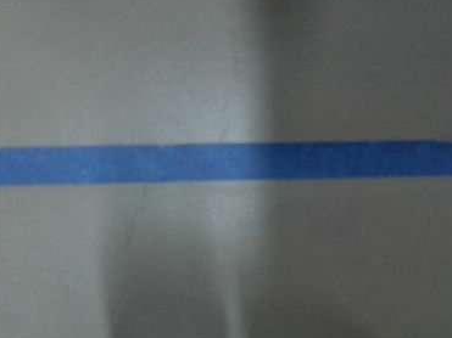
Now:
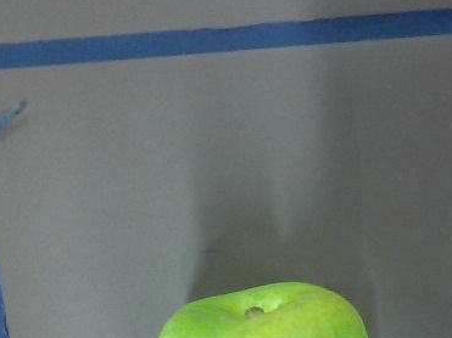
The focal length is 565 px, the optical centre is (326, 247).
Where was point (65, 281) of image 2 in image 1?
out of view
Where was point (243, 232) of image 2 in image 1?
out of view
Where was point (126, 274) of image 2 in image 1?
out of view
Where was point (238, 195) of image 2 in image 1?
out of view
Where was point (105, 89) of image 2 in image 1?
out of view
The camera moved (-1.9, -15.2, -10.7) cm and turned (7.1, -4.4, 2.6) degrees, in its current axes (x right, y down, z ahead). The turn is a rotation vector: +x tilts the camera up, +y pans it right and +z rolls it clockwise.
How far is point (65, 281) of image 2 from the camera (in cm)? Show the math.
In image 1: out of view, so can't triangulate
Estimated depth: about 23.7 cm
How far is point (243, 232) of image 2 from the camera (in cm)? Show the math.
In image 1: out of view, so can't triangulate
Estimated depth: about 23.5 cm
